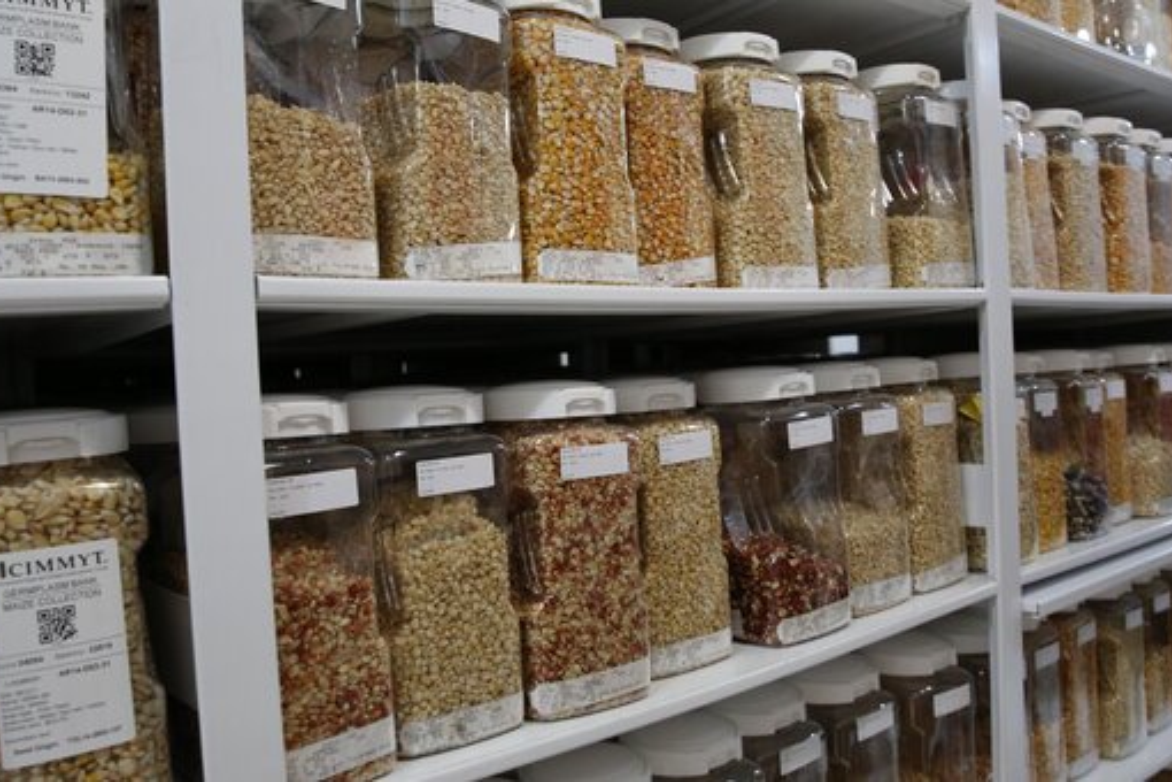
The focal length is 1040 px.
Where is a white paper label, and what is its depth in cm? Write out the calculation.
Position in the image: (58, 652)
Edge pixels: (56, 548), (60, 757)
Apparent span = sqrt((60 - 56)^2 + (757 - 548)^2) = 209 px
Physical span ≈ 12.1 cm
Depth = focal length * physical span / apparent span = 1040 * 12.1 / 209 = 60.2 cm
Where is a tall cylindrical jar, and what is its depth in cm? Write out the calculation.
Position in the image: (575, 546)
Edge pixels: (557, 380), (591, 711)
Apparent span = sqrt((591 - 557)^2 + (711 - 380)^2) = 333 px
Physical span ≈ 26.1 cm
Depth = focal length * physical span / apparent span = 1040 * 26.1 / 333 = 81.5 cm
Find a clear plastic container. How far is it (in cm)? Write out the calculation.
Position in the image: (444, 566)
Edge pixels: (421, 387), (467, 741)
Apparent span = sqrt((467 - 421)^2 + (741 - 387)^2) = 357 px
Physical span ≈ 26.1 cm
Depth = focal length * physical span / apparent span = 1040 * 26.1 / 357 = 76.0 cm
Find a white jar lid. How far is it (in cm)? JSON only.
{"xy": [26, 438], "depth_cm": 62.1}
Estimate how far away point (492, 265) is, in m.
0.78
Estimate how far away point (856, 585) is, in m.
1.04
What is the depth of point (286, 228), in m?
0.69
